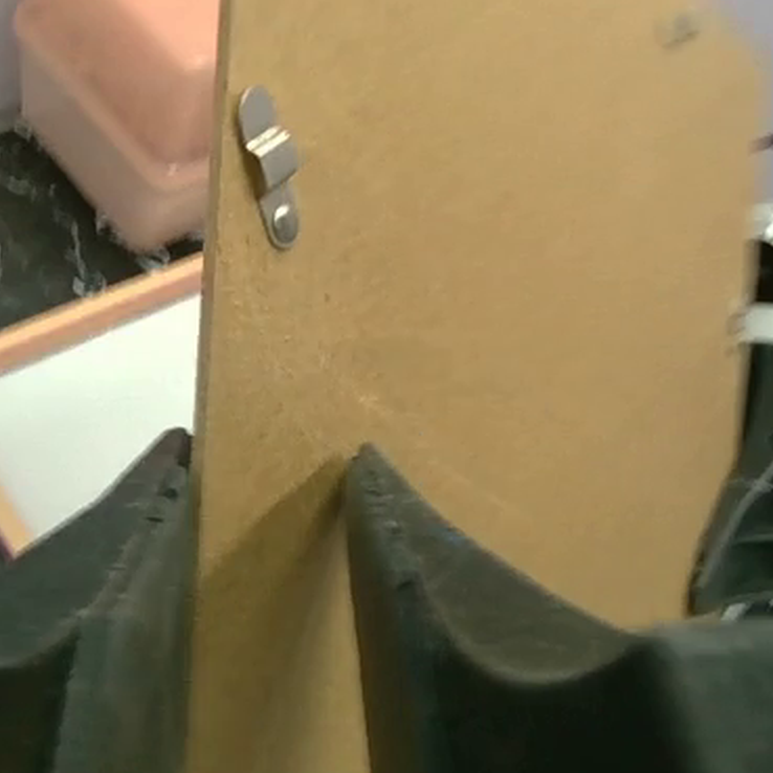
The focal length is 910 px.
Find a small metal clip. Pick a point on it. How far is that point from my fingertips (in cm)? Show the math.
Where the fingertips would meet: at (270, 452), depth: about 14.9 cm
Small metal clip: at (267, 141), depth: about 12.9 cm
Ahead = object depth - fingertip depth = 12.9 - 14.9 = -2.0 cm
Right of the fingertips: about 0.0 cm
Down from the fingertips: about -4.6 cm
Distance = sqrt(ahead^2 + right^2 + down^2) = sqrt((-2.0)^2 + 0.0^2 + (-4.6)^2) = 5.0 cm
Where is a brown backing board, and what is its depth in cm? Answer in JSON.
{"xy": [508, 74], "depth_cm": 18.5}
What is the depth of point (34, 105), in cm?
77.6
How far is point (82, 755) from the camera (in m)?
0.063
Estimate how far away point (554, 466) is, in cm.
21.8
